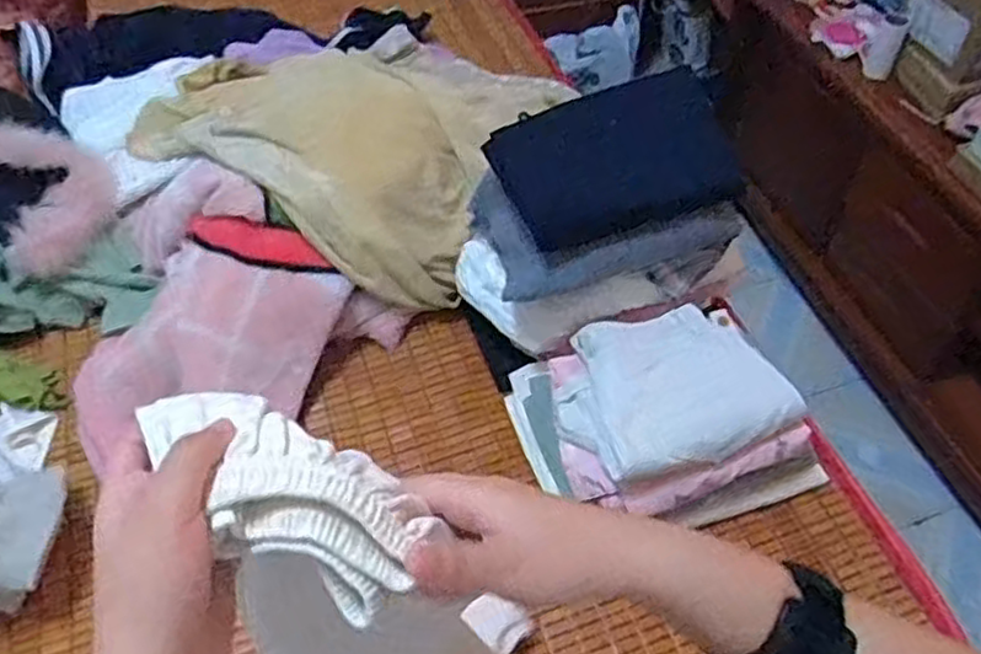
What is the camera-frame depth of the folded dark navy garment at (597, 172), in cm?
100.0
